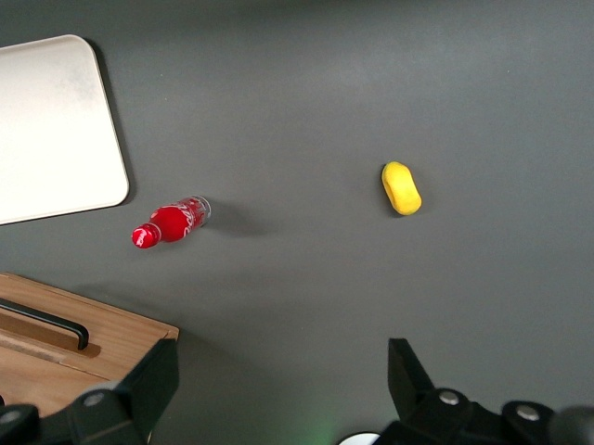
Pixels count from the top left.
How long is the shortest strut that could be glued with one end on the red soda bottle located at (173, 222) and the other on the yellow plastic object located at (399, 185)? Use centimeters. 28 cm
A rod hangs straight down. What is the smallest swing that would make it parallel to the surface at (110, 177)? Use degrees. 89 deg
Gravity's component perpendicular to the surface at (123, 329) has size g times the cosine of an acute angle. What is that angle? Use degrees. 89 deg
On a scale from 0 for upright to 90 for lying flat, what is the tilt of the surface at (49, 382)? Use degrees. 84 deg
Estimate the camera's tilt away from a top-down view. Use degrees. 12 deg
